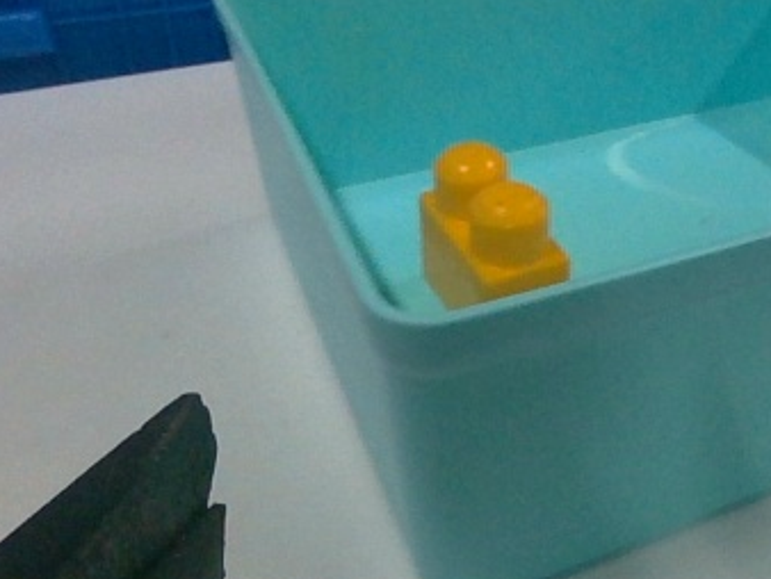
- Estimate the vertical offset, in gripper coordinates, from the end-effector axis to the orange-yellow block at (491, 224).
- 8.2cm down.
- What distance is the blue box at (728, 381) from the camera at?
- 22.1cm.
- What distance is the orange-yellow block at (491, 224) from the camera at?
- 28.4cm.
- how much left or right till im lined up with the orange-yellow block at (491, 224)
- 1.6cm left.
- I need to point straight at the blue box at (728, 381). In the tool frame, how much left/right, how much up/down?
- 4.2cm right and 8.1cm down.
